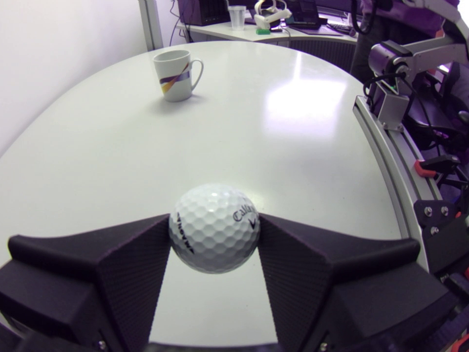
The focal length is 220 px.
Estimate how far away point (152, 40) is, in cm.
82.8
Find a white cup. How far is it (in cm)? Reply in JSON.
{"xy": [173, 64], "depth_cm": 40.4}
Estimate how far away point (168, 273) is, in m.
0.212
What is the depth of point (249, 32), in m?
0.963
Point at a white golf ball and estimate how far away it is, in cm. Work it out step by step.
Position in the image: (214, 216)
Endpoints: (169, 228), (259, 228)
Span in the image = 259 - 169 = 90 px
True span ≈ 4.9 cm
Distance = focal length * true span / span in the image = 220 * 4.9 / 90 = 12.0 cm
